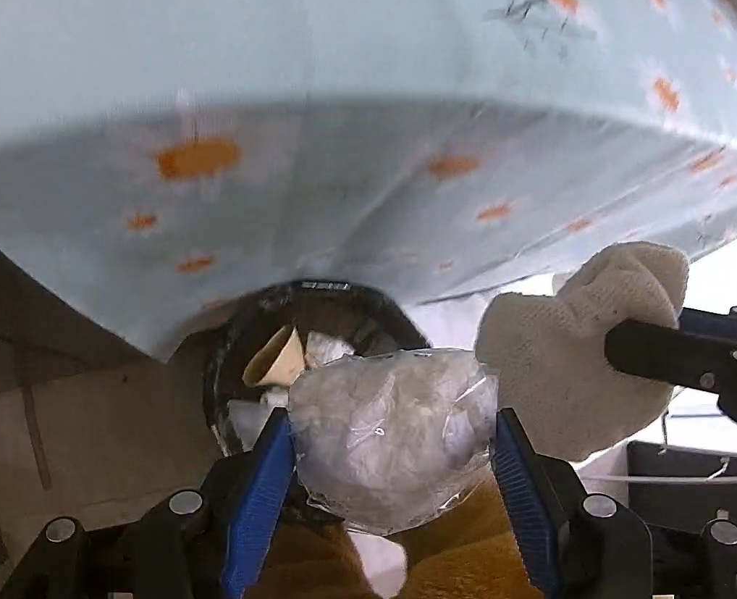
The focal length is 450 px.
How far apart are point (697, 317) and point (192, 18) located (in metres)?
0.189

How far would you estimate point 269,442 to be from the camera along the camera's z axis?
100 millimetres

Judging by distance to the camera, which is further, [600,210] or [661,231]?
[661,231]

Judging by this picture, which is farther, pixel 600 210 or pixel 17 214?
pixel 600 210

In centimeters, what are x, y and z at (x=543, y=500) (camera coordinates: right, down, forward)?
(3.3, 3.9, 7.5)

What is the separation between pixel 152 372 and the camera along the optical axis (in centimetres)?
83.7

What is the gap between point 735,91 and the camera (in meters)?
0.236

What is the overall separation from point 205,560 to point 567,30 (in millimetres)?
216

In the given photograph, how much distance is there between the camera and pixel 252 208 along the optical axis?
18.1 cm

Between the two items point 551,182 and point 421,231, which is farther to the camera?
point 421,231

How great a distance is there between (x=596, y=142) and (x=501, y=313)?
99mm

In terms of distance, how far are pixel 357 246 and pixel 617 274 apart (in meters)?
0.196

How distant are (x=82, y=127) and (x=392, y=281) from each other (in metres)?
0.379

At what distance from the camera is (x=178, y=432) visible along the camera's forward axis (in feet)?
2.739

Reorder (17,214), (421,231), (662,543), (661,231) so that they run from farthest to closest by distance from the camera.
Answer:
1. (661,231)
2. (421,231)
3. (17,214)
4. (662,543)

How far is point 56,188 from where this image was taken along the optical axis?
0.348 ft

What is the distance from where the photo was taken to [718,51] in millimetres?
247

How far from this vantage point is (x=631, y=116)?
0.157 m

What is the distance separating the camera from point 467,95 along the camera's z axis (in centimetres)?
12.5

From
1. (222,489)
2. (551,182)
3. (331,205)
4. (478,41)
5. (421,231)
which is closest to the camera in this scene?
(222,489)

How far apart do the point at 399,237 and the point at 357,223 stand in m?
0.057

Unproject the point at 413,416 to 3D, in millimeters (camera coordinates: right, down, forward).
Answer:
(10, 27, 102)

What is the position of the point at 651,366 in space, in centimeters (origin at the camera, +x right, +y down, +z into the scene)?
(9.2, 2.2, 12.3)
